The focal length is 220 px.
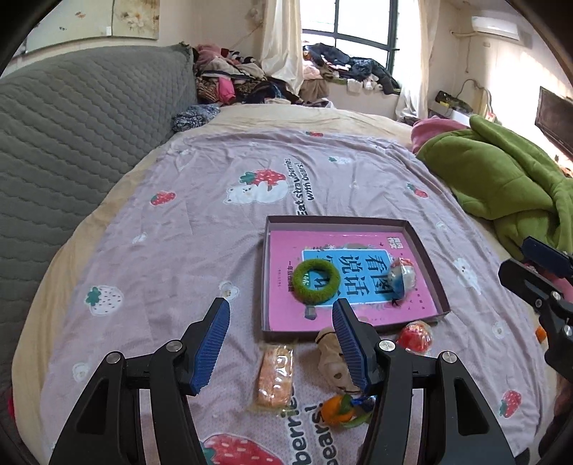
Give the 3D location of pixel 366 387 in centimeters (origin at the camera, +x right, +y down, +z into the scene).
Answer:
(2.9, 5.0, 6.2)

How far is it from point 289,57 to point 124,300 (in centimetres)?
244.6

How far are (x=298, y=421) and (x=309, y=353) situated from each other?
9.5cm

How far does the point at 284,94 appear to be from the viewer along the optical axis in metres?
1.770

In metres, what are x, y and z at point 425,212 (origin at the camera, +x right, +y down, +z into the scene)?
(0.368, -0.086, 0.482)

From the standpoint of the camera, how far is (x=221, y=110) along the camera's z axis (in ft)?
4.153

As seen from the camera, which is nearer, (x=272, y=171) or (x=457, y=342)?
(x=457, y=342)

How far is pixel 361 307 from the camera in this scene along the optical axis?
31.3cm

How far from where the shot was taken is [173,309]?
0.956 feet

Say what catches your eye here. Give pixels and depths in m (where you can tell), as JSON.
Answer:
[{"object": "fuzzy green ring", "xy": [316, 283]}, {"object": "pink book", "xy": [283, 315], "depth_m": 0.306}, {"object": "small beige plush toy", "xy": [331, 354], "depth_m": 0.221}, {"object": "orange-wrapped snack packet", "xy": [275, 377], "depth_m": 0.225}, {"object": "lilac strawberry-print bedspread", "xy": [186, 222], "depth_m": 0.430}, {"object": "red-and-clear wrapped ball", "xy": [415, 336]}]

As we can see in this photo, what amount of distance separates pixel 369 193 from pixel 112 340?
0.629 m

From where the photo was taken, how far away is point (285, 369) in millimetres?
234

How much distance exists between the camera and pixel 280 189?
1.714 feet

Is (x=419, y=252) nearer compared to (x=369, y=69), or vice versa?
(x=419, y=252)

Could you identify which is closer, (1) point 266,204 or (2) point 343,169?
(1) point 266,204

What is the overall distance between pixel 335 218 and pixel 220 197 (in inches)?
10.41

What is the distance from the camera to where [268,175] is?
564 millimetres

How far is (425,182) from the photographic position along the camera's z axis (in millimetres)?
586
